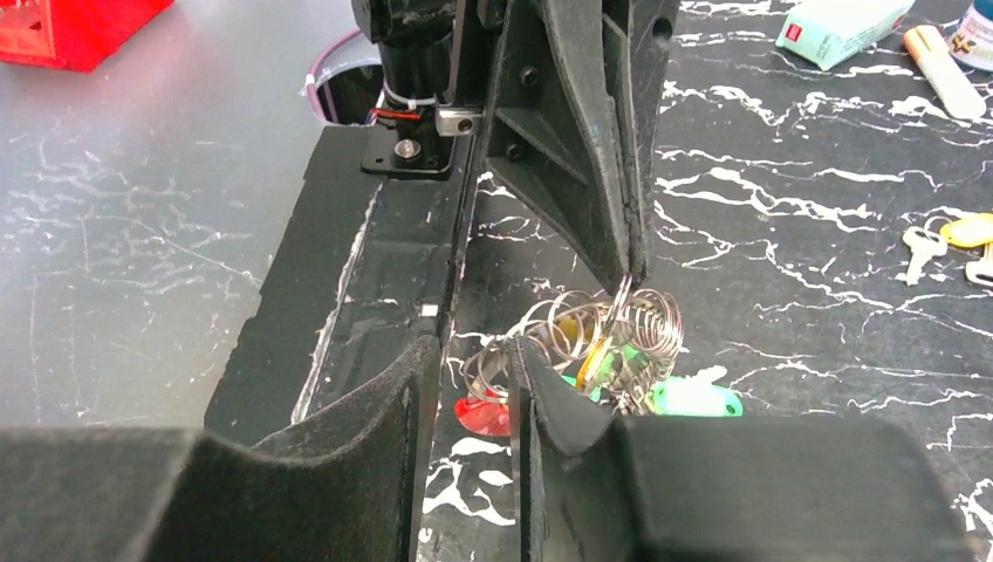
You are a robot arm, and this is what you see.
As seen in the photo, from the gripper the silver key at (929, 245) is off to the right.
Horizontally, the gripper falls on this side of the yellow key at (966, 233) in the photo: left
